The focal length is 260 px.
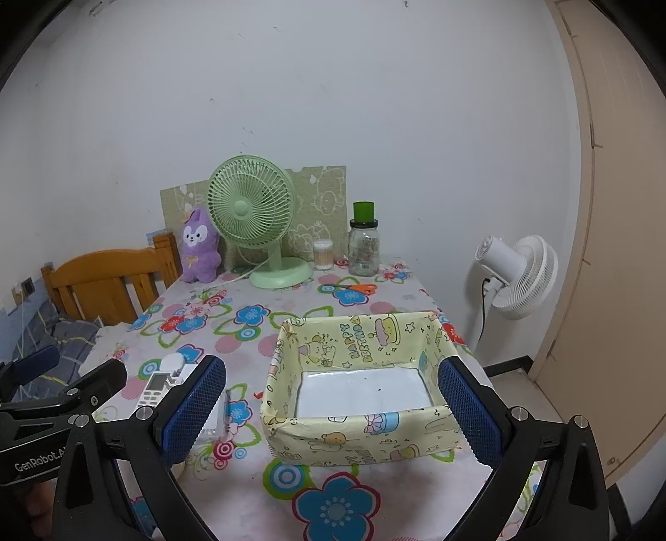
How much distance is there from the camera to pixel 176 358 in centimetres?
36.1

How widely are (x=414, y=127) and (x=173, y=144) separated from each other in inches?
28.84

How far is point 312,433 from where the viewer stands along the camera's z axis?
183mm

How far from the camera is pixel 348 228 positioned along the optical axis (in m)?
0.749

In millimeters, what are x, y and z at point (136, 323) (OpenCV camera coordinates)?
(-467, 93, 482)

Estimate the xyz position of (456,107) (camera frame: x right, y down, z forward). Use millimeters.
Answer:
(390, -555, 587)

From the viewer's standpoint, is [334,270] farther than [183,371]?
Yes

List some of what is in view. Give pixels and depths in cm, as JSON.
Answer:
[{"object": "remote", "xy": [156, 388], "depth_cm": 28.5}, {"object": "white floor fan", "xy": [515, 279], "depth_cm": 62.8}, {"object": "yellow paper-covered box", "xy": [358, 386], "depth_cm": 32.1}]

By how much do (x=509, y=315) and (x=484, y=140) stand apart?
0.571m

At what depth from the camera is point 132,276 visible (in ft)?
2.401

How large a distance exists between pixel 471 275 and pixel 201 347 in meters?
0.872

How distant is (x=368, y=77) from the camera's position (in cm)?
55.1

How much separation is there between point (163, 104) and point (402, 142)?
75.8 centimetres

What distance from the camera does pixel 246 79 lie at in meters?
0.530

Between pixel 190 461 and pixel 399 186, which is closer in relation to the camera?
pixel 190 461

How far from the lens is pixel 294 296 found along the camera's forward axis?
0.578 m

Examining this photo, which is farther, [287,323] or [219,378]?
[287,323]

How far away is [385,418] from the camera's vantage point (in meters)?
0.182
